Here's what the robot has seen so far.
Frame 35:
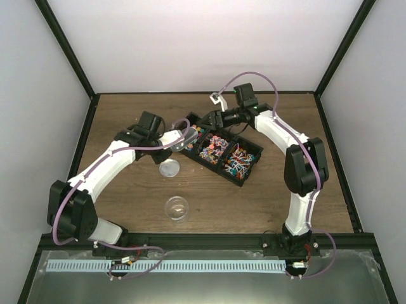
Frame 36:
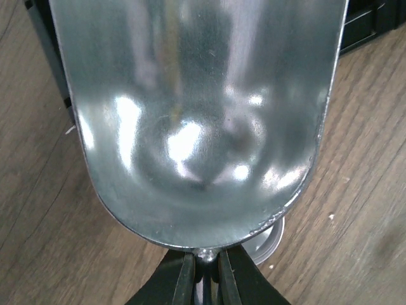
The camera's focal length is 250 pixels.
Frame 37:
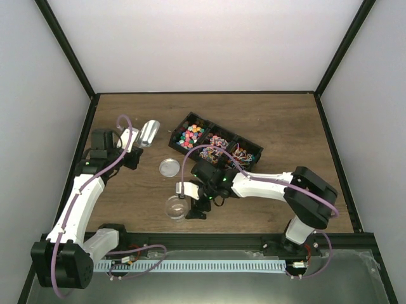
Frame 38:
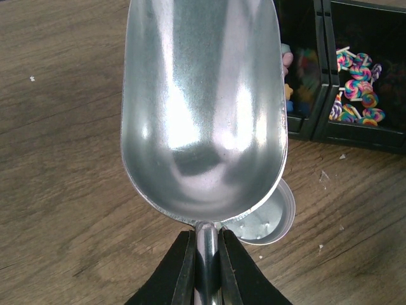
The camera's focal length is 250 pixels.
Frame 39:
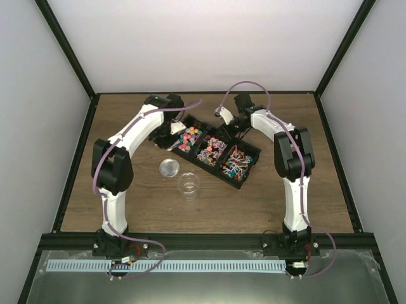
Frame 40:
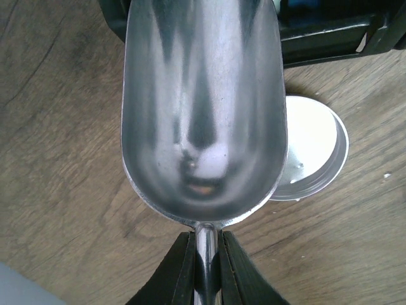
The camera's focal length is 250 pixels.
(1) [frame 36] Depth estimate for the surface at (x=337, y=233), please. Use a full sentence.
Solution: The image puts the surface at (x=337, y=233) at a depth of 21 centimetres.
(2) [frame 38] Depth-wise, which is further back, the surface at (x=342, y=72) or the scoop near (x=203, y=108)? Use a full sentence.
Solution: Comparing the scoop near (x=203, y=108) and the surface at (x=342, y=72), the more distant object is the surface at (x=342, y=72).
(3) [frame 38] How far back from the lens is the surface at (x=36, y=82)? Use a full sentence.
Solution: The surface at (x=36, y=82) is at a depth of 32 centimetres.
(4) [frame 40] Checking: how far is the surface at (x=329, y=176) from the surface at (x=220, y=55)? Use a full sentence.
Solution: distance from the surface at (x=329, y=176) to the surface at (x=220, y=55) is roughly 13 centimetres
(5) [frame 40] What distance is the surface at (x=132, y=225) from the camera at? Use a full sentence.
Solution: The distance from the camera to the surface at (x=132, y=225) is 26 centimetres.
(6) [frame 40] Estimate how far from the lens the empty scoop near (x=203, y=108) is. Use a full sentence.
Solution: The camera is separated from the empty scoop near (x=203, y=108) by 12 centimetres.
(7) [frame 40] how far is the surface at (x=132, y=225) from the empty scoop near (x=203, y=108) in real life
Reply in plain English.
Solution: Straight-line distance, the empty scoop near (x=203, y=108) to the surface at (x=132, y=225): 19 centimetres.
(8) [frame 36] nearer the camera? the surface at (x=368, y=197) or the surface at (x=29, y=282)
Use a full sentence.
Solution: Out of the surface at (x=368, y=197) and the surface at (x=29, y=282), closest to the camera is the surface at (x=368, y=197).
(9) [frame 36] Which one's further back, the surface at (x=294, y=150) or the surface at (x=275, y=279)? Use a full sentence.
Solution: For the surface at (x=294, y=150) versus the surface at (x=275, y=279), the deeper object is the surface at (x=275, y=279).
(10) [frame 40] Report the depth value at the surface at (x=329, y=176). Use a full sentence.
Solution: From the lens, the surface at (x=329, y=176) is about 19 centimetres away.
